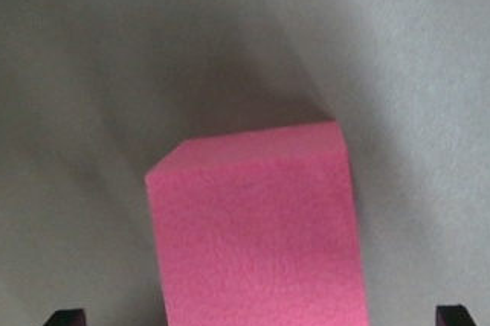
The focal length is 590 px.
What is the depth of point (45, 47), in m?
0.225
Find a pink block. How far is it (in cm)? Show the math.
Position in the image: (254, 212)
Opposite edges: (159, 256), (356, 230)
Size in pixels = √((356 - 159)² + (256 - 230)²) = 199 px
True size ≈ 5.7 cm
Depth = focal length · true size / size in pixels = 590 · 5.7 / 199 = 16.9 cm
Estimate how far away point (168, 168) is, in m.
0.173
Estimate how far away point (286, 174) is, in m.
0.168
